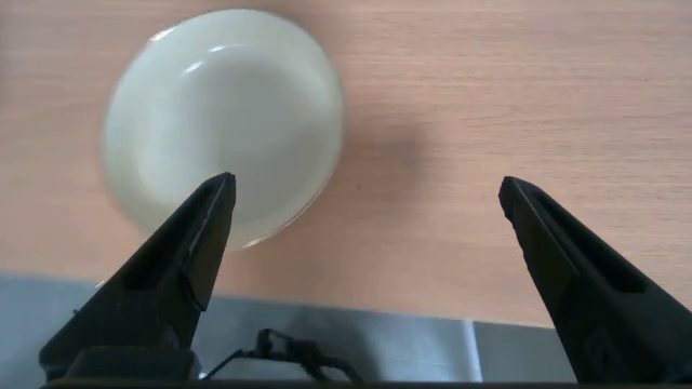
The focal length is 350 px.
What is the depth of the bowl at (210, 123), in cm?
22.5
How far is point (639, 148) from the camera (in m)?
0.199
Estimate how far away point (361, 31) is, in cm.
23.0
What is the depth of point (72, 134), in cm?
25.3
